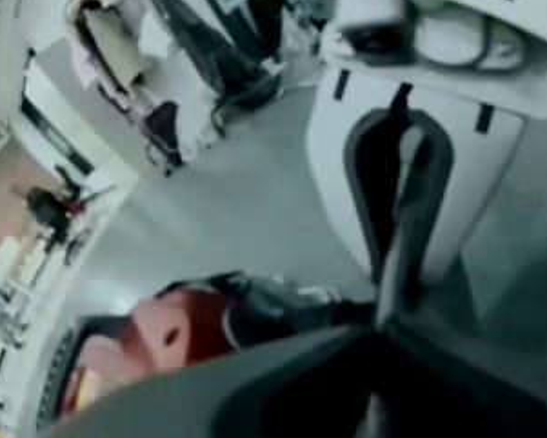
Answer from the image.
Where in the image can you see a dark strip?
<407, 209>
From where this photo was taken, how far away is point <342, 213>?
~14.0 centimeters
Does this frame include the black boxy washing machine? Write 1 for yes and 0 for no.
0
Please report the distance between the lens and point <149, 39>.
~155.1 centimeters
